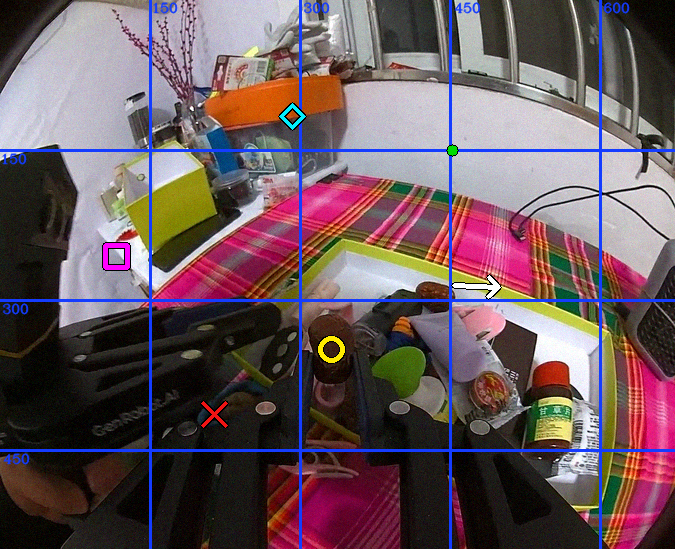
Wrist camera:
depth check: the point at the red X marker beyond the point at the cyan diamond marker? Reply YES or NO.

NO

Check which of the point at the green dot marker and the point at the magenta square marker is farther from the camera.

Of the point at the green dot marker and the point at the magenta square marker, the more remote from the camera is the point at the magenta square marker.

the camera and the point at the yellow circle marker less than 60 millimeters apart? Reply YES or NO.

NO

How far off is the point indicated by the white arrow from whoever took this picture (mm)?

Seen from the camera, the point indicated by the white arrow lies at a depth of 184 millimeters.

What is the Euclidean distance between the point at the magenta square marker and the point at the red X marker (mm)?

The 3D distance between the point at the magenta square marker and the point at the red X marker comes to 956 millimeters.

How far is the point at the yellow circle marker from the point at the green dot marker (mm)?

In the real scene, the point at the yellow circle marker and the point at the green dot marker are separated by 501 millimeters, point to point.

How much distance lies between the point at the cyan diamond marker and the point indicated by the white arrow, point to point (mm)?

The distance separating the point at the cyan diamond marker and the point indicated by the white arrow is roughly 413 millimeters.

